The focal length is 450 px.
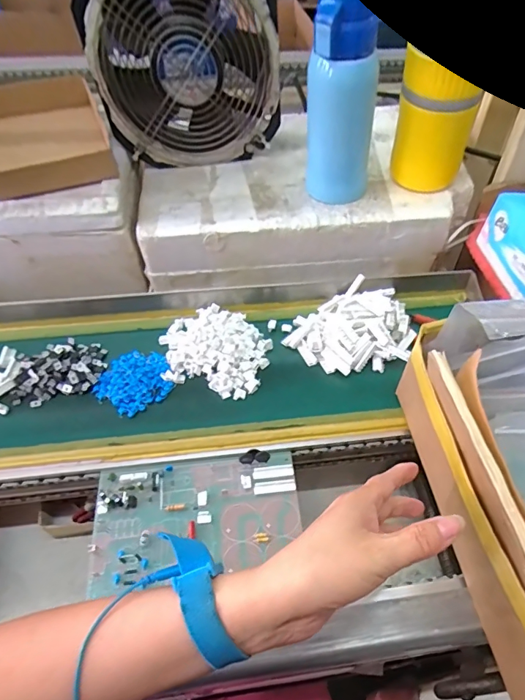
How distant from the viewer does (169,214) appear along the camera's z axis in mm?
617

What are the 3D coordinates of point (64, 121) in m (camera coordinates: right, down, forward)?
(-0.274, -0.312, 0.714)

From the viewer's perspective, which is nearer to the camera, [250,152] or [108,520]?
[108,520]

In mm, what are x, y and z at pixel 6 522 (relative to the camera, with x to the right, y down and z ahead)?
(-290, 201, 512)

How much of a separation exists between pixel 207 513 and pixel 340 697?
0.779 meters

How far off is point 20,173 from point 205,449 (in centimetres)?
40.1

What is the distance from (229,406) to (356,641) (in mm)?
253

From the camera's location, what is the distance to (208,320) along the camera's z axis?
542 mm

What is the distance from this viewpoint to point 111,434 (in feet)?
1.524

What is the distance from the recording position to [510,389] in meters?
0.339

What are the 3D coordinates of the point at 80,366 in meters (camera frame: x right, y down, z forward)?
(-0.194, 0.022, 0.502)

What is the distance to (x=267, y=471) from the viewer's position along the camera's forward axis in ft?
1.400

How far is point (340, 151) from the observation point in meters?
0.569

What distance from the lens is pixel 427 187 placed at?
61.4cm

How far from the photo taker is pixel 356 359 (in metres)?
0.491

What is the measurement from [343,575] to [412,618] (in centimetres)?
16.6

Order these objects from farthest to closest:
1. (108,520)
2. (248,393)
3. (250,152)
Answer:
(250,152) > (248,393) > (108,520)

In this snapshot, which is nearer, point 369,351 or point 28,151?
point 369,351

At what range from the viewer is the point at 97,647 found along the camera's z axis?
221 mm

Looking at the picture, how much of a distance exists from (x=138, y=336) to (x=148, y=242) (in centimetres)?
12.9

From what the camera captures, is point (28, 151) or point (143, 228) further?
point (28, 151)

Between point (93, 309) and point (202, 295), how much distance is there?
0.136 metres

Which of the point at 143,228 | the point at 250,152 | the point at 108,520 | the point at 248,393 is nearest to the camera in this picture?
the point at 108,520
